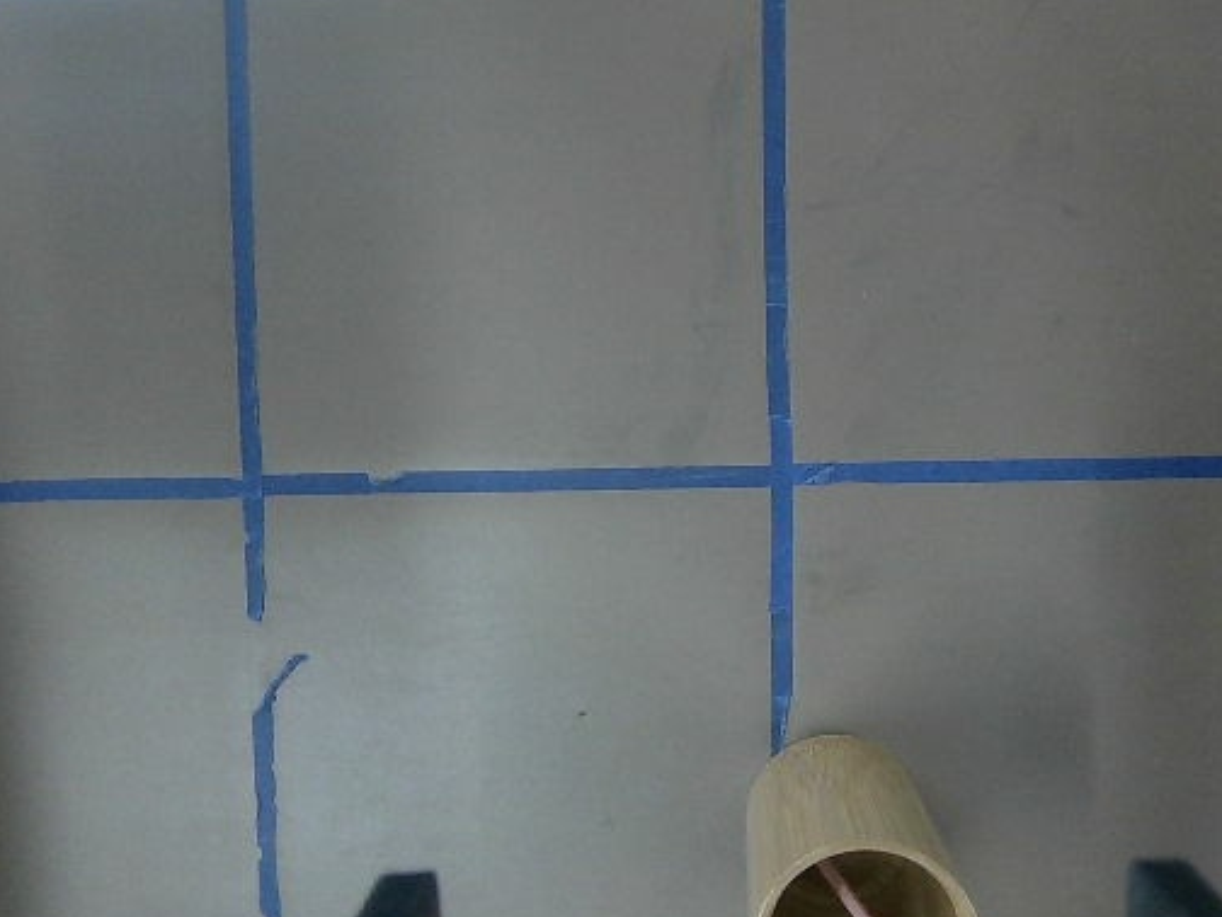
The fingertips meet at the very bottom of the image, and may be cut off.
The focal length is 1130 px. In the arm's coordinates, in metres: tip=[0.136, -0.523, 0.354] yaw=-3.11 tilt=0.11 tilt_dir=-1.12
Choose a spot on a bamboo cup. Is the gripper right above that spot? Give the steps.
Bamboo cup: at (837, 799)
Where the gripper would land: (760, 603)
Gap right in the picture ≈ 0.028 m
Gap up in the picture ≈ -0.068 m
Picture right, in the arm's axes = (cos(yaw), sin(yaw)) = (cos(-3.11), sin(-3.11)) = (-1.000, -0.032)
Picture up, in the arm's axes = (-sin(yaw), cos(yaw)) = (0.032, -1.000)
Move = gap right × picture right + gap up × picture up = 0.028 × (-1.000, -0.032) + (-0.068) × (0.032, -1.000) = (-0.030, 0.067) m
Goal = tip + move = (0.136, -0.523) + (-0.030, 0.067) = (0.106, -0.456) m
Length of the move = √((-0.030)² + 0.067²) = 0.073 m
Lined up (within 0.02 m)? 0.073 ≥ 0.02, so no
